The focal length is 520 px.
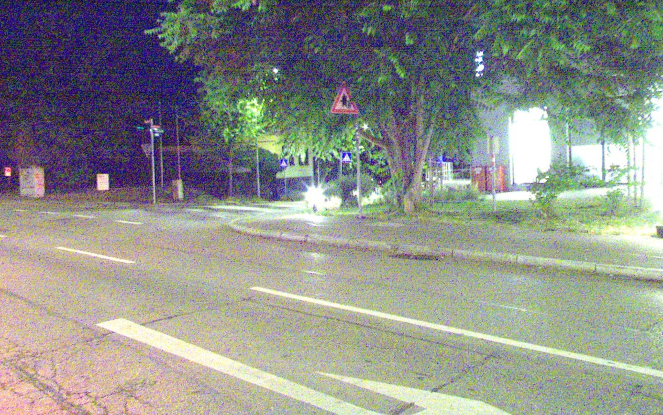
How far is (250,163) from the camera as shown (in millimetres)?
39630

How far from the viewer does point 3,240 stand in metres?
12.1

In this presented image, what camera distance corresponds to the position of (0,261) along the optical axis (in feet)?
29.9

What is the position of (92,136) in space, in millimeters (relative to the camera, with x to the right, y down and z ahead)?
(-15110, -4401, 34135)

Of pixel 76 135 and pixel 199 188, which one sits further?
pixel 199 188

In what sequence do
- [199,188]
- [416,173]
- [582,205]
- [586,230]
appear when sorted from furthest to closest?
[199,188], [582,205], [416,173], [586,230]

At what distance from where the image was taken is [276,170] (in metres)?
40.0

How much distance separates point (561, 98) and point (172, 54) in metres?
8.71

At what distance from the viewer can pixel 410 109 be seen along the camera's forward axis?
13.1 m

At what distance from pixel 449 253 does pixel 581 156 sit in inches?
630

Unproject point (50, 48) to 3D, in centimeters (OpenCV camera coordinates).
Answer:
(-1553, -861, 2962)

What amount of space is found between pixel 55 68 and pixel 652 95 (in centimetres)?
2956

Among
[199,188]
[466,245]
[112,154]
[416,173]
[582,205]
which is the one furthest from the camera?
[199,188]

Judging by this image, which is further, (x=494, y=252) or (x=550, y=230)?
(x=550, y=230)

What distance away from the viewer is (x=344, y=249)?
9.49 m

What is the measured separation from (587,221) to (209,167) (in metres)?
32.6

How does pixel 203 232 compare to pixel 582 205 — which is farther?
pixel 582 205

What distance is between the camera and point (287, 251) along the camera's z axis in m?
9.48

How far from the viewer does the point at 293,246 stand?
10078 millimetres

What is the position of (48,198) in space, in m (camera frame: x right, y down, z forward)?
(-15.79, -0.57, 30.53)

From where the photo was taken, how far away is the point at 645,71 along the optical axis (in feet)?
34.9

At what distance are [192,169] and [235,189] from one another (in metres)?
6.03

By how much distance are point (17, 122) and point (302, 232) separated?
2550cm
